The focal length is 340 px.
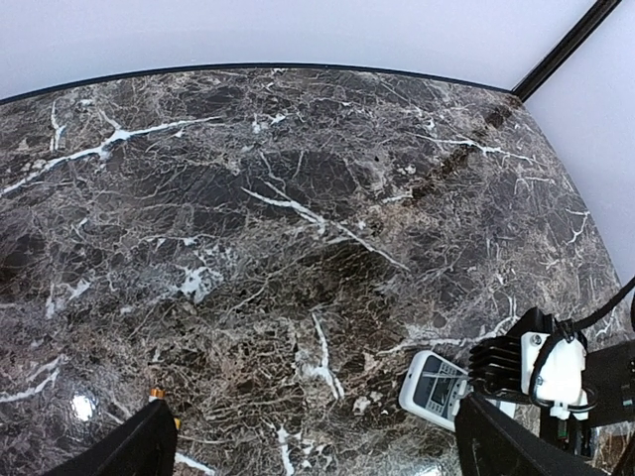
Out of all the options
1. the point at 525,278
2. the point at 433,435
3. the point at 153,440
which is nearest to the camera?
the point at 153,440

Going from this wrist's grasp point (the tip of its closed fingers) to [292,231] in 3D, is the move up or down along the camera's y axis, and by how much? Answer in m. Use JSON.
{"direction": "up", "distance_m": 0.061}

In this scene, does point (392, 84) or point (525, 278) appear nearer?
point (525, 278)

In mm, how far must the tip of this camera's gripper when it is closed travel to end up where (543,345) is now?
151

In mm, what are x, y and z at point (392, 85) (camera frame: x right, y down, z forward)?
(118, -217, 439)

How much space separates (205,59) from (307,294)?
0.30 m

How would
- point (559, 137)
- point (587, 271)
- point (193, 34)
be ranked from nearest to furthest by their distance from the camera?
1. point (193, 34)
2. point (587, 271)
3. point (559, 137)

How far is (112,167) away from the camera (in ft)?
0.86

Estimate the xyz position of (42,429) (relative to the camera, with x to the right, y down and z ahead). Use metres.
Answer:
(-0.188, 0.134, 0.162)

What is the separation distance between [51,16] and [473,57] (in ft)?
2.09

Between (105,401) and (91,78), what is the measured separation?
335 millimetres

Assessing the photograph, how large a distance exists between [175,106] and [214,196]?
116 mm

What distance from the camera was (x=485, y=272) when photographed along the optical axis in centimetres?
34.6

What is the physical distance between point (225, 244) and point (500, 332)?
11.54 inches

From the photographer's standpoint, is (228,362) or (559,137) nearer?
(228,362)

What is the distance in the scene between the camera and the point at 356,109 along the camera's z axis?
0.39 m

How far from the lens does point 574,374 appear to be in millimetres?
164

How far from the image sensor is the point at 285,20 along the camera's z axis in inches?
13.80

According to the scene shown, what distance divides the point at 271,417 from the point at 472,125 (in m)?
0.48

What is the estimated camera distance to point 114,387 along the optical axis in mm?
196

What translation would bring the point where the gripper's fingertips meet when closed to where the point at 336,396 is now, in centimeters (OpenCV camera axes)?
(1.9, 6.6, 15.0)

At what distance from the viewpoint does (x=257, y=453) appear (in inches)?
8.14

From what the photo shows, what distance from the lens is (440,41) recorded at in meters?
0.46

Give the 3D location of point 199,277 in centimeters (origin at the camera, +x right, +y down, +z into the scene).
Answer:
(-8.3, 2.9, 24.9)

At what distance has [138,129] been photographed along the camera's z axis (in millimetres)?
286

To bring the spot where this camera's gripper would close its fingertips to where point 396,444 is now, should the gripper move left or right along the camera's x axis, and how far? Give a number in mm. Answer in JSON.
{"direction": "right", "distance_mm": 69}

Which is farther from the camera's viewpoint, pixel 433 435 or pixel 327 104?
pixel 327 104
